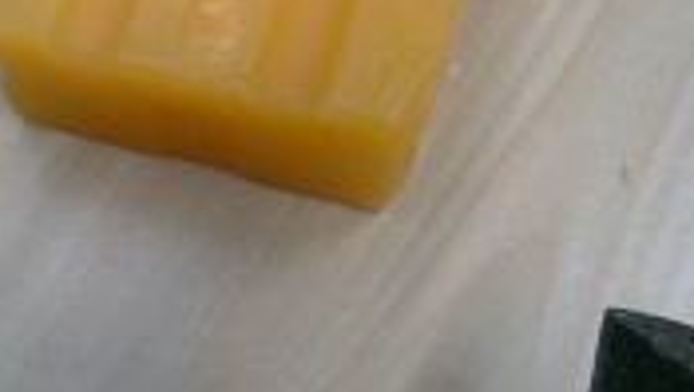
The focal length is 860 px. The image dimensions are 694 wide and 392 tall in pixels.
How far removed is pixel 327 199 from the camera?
0.487ft

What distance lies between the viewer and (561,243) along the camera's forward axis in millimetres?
152

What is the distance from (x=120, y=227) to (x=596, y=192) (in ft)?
0.267

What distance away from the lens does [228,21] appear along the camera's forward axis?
0.422 ft

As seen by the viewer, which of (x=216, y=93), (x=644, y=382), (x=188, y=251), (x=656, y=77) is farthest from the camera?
(x=656, y=77)

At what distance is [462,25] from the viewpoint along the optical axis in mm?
167

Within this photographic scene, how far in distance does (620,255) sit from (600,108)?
0.089ft

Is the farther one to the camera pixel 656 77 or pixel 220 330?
pixel 656 77

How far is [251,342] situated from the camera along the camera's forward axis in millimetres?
140

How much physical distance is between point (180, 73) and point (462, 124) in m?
0.056

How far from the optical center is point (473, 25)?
0.168 m

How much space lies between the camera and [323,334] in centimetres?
14.2

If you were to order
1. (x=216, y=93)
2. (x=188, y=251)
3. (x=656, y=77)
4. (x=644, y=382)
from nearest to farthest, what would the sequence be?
(x=644, y=382) < (x=216, y=93) < (x=188, y=251) < (x=656, y=77)

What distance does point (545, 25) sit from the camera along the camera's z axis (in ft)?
0.553

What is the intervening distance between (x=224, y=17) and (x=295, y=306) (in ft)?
0.157

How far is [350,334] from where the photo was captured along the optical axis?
0.467ft

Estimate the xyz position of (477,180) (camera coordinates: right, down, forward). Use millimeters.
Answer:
(22, -2, 155)

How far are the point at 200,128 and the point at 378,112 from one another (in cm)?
2.8

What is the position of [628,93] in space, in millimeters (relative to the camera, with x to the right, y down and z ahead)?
(48, -17, 164)

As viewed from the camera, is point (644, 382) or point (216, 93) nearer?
point (644, 382)

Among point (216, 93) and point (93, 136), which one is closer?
point (216, 93)

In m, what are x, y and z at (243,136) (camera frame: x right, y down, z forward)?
(-0.016, -0.009, 0.133)

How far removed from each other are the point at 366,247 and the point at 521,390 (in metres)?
0.034
